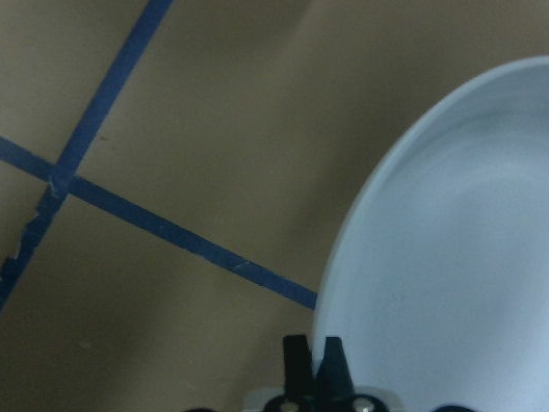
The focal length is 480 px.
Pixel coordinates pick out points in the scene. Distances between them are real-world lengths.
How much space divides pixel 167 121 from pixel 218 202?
5.1cm

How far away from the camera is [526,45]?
292 mm

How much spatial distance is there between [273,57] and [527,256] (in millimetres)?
158

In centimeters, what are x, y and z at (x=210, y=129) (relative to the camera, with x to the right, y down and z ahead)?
(-3.4, -4.1, 25.5)

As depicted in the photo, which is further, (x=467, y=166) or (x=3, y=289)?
(x=3, y=289)

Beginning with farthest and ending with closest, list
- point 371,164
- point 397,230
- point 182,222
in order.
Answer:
point 371,164
point 182,222
point 397,230

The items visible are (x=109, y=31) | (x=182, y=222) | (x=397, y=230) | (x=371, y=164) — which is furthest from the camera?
(x=371, y=164)

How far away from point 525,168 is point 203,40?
0.165 m

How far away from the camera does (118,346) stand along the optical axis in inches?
10.33

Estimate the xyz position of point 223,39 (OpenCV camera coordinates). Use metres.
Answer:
(-0.027, -0.087, 0.249)

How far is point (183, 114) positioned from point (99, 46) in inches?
2.04

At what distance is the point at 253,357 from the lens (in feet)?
0.927

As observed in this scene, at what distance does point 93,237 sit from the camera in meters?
0.250

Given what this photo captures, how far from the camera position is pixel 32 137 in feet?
0.771

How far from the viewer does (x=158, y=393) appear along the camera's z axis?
272 millimetres

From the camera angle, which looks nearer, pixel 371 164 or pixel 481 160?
pixel 481 160

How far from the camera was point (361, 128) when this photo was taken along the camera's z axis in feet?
0.901

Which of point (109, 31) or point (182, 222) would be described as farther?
point (182, 222)

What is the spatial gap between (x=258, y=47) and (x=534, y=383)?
21.1cm

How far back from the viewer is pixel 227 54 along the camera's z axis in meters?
0.250

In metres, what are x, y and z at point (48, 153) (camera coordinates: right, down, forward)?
(-0.112, -0.026, 0.238)

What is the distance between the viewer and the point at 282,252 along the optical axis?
276mm

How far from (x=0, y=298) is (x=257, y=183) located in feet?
0.469
